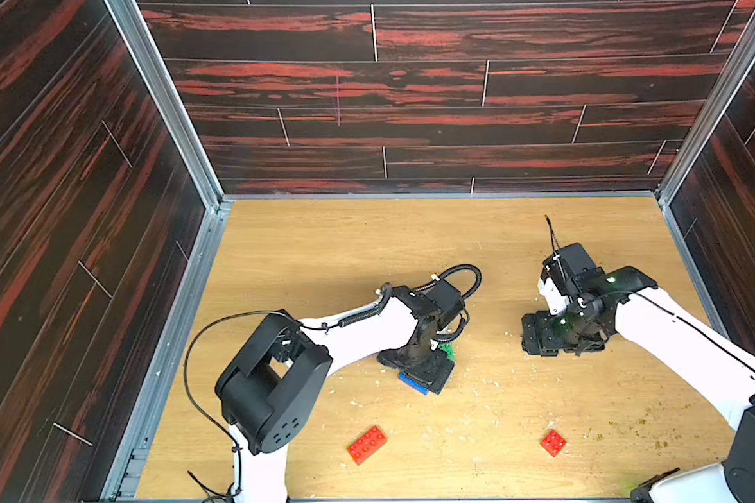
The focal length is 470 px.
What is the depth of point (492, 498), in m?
0.786
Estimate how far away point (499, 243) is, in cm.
114.3
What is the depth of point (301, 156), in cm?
115.2
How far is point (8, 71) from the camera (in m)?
0.641
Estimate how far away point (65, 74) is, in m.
0.749
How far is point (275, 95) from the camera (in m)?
1.010
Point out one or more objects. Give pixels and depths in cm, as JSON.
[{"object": "red lego brick", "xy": [370, 443], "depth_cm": 82.9}, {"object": "red small lego brick", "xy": [554, 443], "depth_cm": 82.6}]
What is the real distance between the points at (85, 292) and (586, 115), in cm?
104.8
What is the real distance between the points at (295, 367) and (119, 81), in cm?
73.5
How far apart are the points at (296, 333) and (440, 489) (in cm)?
45.1
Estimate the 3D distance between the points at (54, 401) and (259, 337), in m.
0.459
